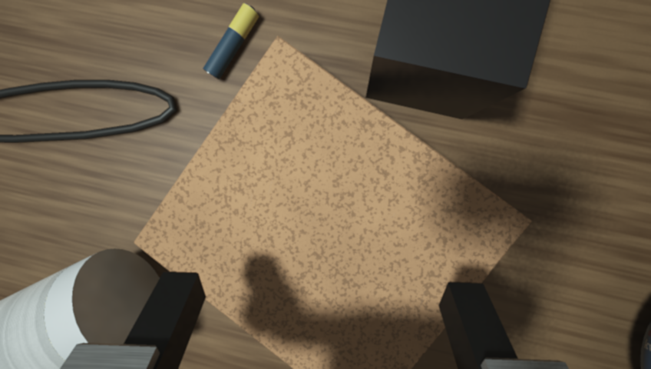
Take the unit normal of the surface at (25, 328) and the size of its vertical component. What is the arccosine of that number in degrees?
20
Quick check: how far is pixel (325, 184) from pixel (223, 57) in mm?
95
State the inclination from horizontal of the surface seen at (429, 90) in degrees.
90
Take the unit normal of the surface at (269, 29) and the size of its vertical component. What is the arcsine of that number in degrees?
90
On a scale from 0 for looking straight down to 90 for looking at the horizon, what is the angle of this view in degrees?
5
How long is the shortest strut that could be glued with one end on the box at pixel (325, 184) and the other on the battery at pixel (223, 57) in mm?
25
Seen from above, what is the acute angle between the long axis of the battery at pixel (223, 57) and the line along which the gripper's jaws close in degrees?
58
